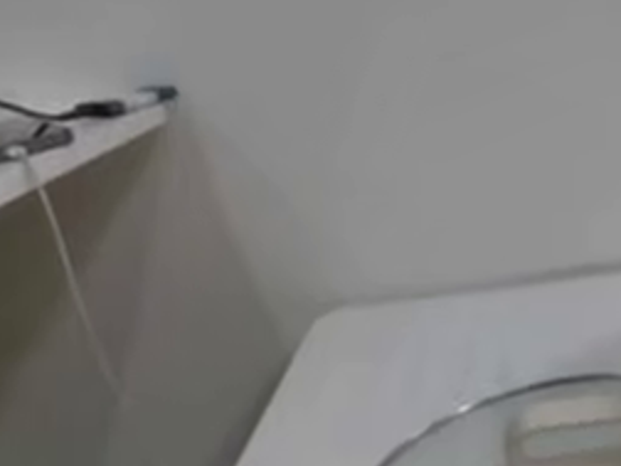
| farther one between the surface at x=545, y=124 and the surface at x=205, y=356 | the surface at x=205, y=356 |
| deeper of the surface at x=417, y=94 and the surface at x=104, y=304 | the surface at x=104, y=304 |
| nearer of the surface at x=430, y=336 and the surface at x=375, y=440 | the surface at x=375, y=440 |
